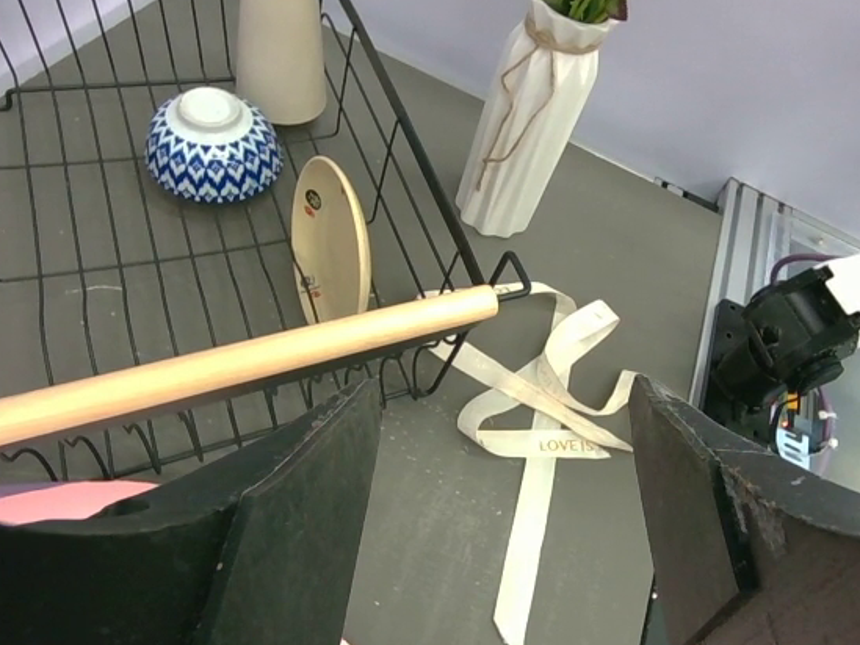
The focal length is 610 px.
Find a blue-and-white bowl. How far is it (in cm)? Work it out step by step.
Position in the image: (213, 151)
Opposite edges: (213, 88), (213, 202)
Span in the image = 202 − 88 = 114 px
Physical span ≈ 9.8 cm
Distance from the camera = focal length × physical span / span in the image = 610 × 9.8 / 114 = 52.4 cm
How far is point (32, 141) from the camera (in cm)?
52.6
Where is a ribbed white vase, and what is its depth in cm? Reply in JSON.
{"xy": [547, 71], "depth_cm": 47.2}
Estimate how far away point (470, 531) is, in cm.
46.3
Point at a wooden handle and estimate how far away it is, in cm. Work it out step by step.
Position in the image: (130, 392)
Opposite edges: (236, 343), (245, 382)
Span in the image = √((245 − 236)² + (382 − 343)²) = 40 px
Physical span ≈ 1.8 cm
Distance from the camera = focal length × physical span / span in the image = 610 × 1.8 / 40 = 27.4 cm
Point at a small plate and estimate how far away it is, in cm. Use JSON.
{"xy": [331, 252], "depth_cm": 49.1}
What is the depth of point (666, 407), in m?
0.12
